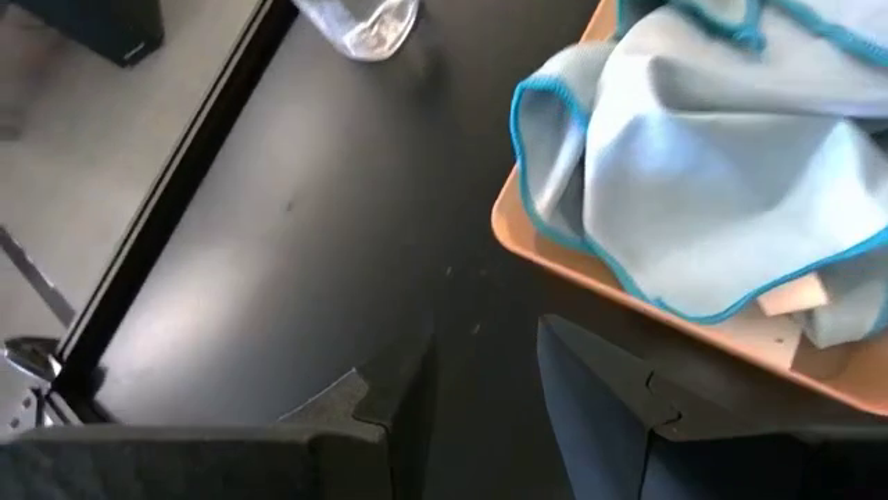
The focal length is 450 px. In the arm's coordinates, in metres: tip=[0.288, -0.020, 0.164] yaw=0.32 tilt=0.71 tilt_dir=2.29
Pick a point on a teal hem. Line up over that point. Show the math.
Teal hem: at (675, 309)
Going straight down, the gripper lands at: (558, 366)
Gap right in the picture ≈ 0.055 m
Gap up in the picture ≈ 0.017 m
Picture right, in the arm's axes = (cos(yaw), sin(yaw)) = (cos(0.32), sin(0.32)) = (0.949, 0.315)
Picture up, in the arm's axes = (-sin(yaw), cos(yaw)) = (-0.315, 0.949)
Move = gap right * picture right + gap up * picture up = 0.055 * (0.949, 0.315) + 0.017 * (-0.315, 0.949) = (0.047, 0.033) m
New position = tip + move = (0.288, -0.020) + (0.047, 0.033) = (0.335, 0.013) m
Distance to move = sqrt(0.047^2 + 0.033^2) = 0.057 m
Already lined up (within 0.02 m)? 0.057 >= 0.02, so no
